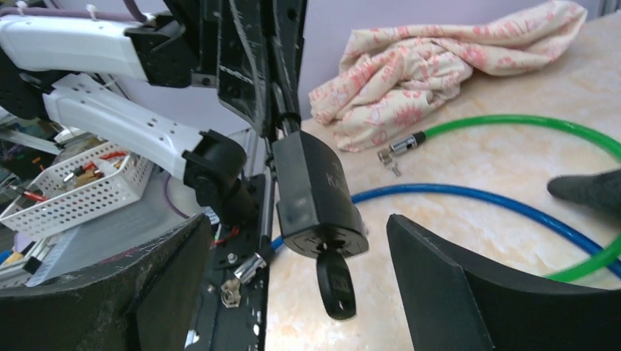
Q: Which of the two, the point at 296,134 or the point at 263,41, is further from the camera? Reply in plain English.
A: The point at 263,41 is further.
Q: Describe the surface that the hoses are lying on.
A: A pale beige, mottled tabletop
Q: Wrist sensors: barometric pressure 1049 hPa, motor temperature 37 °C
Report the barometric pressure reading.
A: 1049 hPa
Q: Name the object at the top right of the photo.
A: A crumpled pink-and-cream patterned cloth
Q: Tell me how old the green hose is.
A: Can't tell its age from a photo
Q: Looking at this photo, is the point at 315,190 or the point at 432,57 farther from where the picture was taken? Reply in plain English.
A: The point at 432,57 is more distant.
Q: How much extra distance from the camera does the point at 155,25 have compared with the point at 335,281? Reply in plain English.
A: It's 0.178m farther away.
